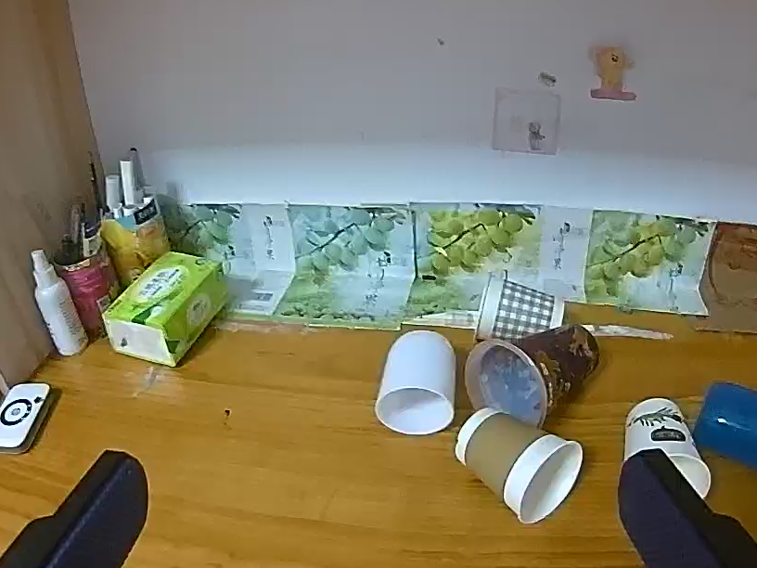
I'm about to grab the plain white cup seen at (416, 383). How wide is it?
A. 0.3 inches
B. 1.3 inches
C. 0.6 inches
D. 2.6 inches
D. 2.6 inches
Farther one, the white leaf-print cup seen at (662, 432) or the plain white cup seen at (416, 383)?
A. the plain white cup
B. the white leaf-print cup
A. the plain white cup
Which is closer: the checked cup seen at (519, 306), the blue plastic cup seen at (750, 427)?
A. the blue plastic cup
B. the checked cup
A. the blue plastic cup
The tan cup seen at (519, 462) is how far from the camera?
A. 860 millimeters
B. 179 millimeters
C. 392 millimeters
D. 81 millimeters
C. 392 millimeters
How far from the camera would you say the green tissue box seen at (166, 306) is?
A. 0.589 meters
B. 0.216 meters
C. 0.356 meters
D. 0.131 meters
A. 0.589 meters
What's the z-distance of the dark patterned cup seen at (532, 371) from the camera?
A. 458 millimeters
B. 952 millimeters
A. 458 millimeters
